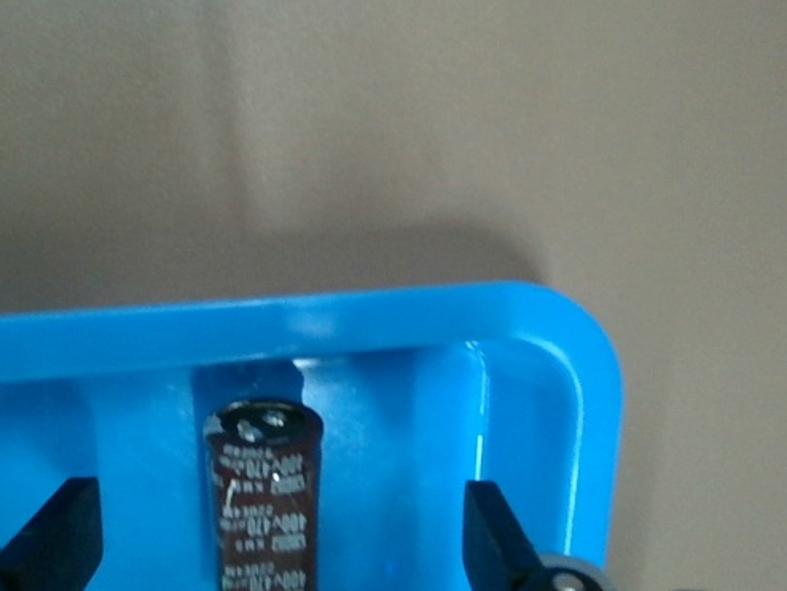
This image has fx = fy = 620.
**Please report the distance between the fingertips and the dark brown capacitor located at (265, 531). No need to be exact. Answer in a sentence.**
It's 2 cm.

